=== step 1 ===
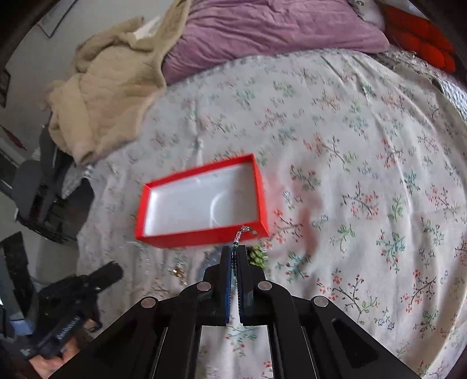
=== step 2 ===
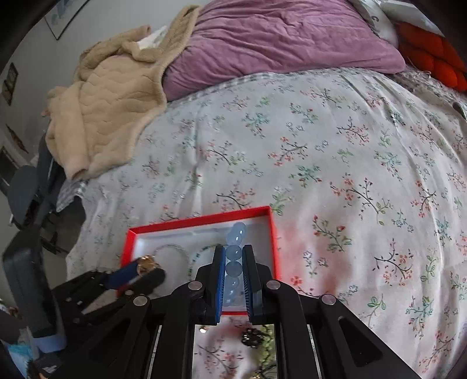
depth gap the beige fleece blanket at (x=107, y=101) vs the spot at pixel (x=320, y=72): 16.2cm
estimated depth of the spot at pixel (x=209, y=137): 29.7cm
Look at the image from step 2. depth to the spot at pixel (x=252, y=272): 8.8cm
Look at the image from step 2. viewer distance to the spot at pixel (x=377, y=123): 20.2cm
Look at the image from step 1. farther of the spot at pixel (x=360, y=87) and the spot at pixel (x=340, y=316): the spot at pixel (x=360, y=87)
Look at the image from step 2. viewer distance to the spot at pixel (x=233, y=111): 29.8cm
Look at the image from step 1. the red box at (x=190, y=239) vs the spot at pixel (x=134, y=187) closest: the red box at (x=190, y=239)
